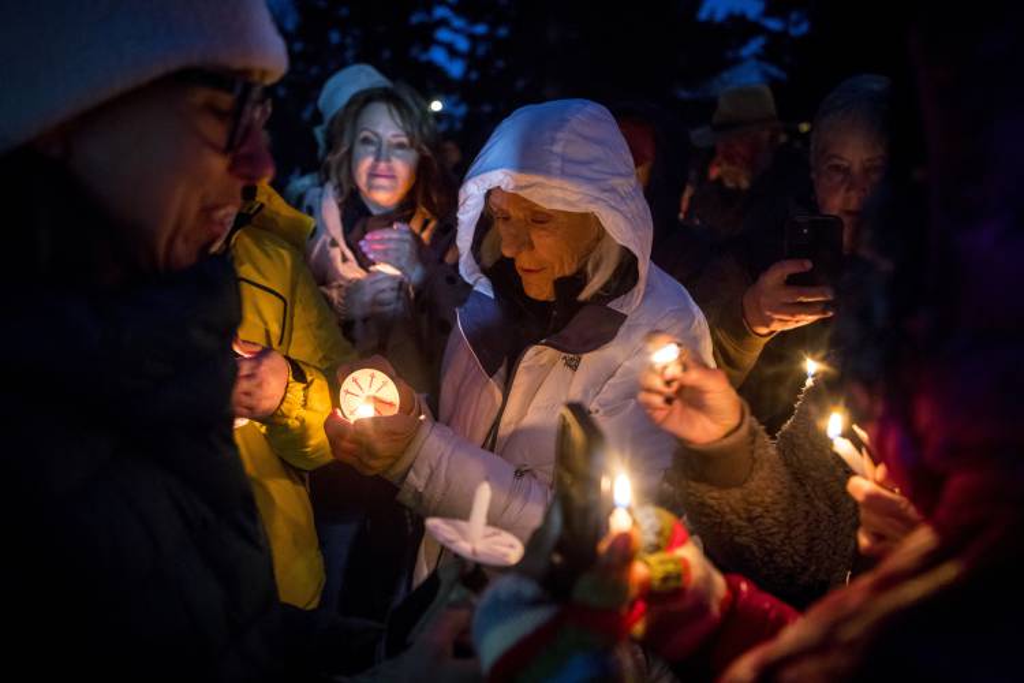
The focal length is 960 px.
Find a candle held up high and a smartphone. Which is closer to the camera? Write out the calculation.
Candle held up high: pixel (621, 506), depth ≈ 87.8 cm
Smartphone: pixel (815, 247), depth ≈ 147.0 cm
Compare the depths: 87.8 < 147.0
Closer to the camera: candle held up high
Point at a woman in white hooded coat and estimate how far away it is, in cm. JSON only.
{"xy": [538, 325], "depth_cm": 157.1}
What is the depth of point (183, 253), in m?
0.915
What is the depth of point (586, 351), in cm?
142.0
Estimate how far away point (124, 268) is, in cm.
84.9
